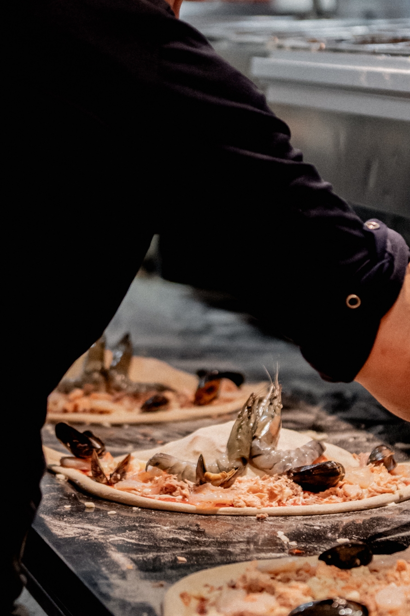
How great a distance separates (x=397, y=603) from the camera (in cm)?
120

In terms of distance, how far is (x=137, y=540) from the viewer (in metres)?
1.40

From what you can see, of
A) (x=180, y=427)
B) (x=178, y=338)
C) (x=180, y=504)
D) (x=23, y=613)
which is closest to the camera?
(x=23, y=613)

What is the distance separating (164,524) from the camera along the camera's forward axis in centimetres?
145

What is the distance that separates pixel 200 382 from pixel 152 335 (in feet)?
1.63

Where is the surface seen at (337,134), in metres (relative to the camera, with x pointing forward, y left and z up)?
(1.92, -0.21, 0.28)

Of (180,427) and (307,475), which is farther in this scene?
(180,427)

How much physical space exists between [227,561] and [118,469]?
31cm

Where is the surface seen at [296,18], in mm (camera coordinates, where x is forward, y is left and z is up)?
(2858, -222, 703)

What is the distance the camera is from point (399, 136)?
173 cm

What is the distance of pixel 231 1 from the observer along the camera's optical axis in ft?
12.1

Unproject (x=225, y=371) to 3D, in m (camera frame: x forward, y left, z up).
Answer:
(2.07, -0.04, -0.11)

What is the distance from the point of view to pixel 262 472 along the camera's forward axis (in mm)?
1616

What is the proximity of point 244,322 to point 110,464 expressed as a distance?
40.5 inches

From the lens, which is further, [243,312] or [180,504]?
[243,312]

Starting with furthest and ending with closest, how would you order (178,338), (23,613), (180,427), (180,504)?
(178,338) > (180,427) > (180,504) > (23,613)

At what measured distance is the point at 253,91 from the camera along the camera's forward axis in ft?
3.67

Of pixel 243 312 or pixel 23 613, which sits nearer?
pixel 23 613

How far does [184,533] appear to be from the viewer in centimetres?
142

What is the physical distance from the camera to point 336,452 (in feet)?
5.63

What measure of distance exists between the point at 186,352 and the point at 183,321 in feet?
1.00

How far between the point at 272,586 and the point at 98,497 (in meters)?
0.38

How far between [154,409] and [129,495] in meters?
0.43
